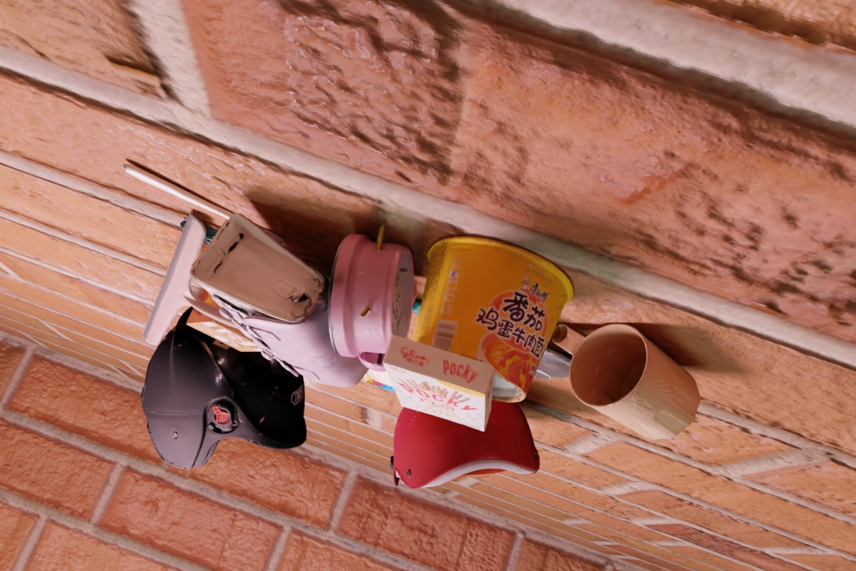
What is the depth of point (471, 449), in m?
1.017
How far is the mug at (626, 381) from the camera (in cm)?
74.4
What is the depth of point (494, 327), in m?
0.626
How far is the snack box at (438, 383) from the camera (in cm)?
65.2
